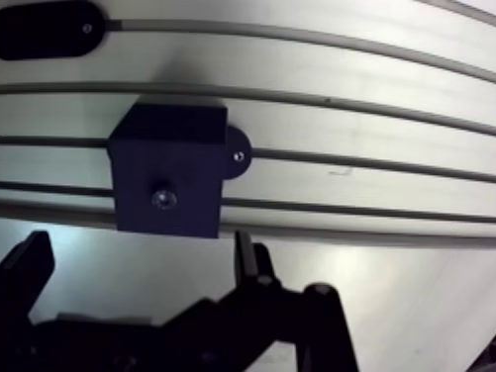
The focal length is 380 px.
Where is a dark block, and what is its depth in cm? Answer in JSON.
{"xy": [167, 148], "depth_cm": 23.7}
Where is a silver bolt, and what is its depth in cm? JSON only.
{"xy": [165, 201], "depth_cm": 25.2}
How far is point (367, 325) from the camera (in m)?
0.411
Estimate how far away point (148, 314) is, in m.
0.418
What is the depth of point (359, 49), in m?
0.259
